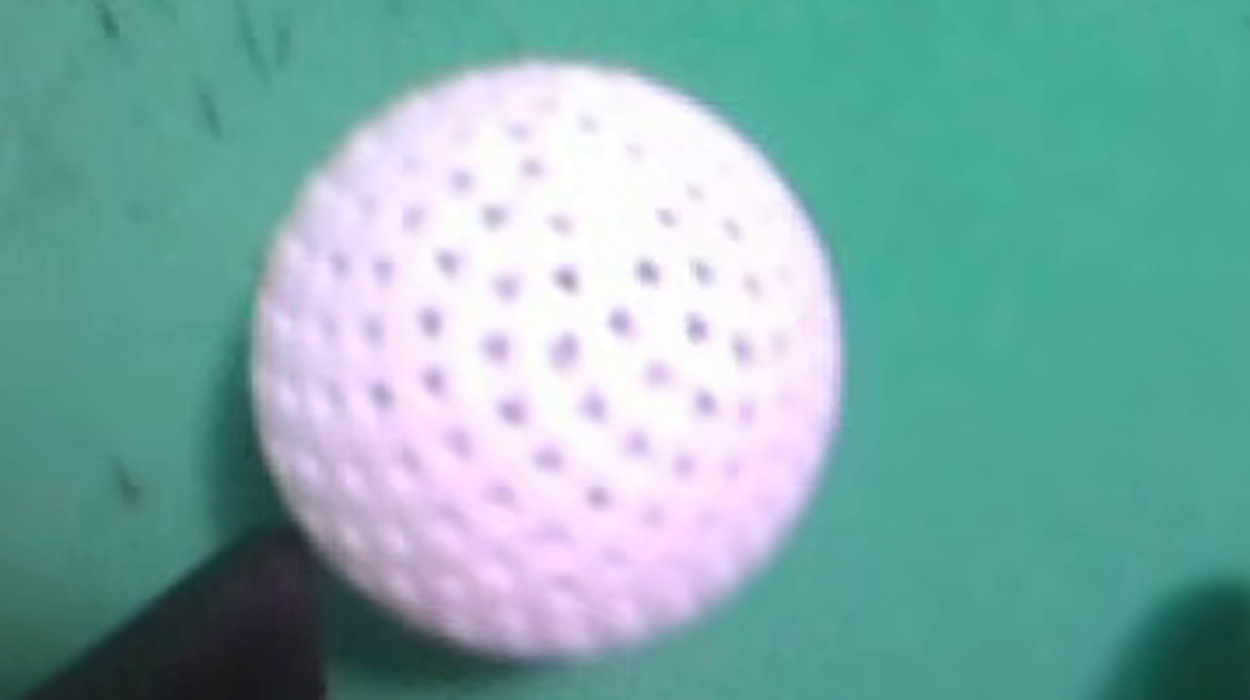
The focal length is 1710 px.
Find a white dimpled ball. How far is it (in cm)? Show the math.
Position in the image: (551, 330)
Opposite edges: (547, 64), (547, 656)
Span in pixels = 656 - 64 = 592 px
Actual span ≈ 4.1 cm
Depth = focal length * actual span / span in pixels = 1710 * 4.1 / 592 = 11.8 cm
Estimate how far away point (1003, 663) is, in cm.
14.9
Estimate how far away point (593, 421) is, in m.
0.113
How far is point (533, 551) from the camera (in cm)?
11.4
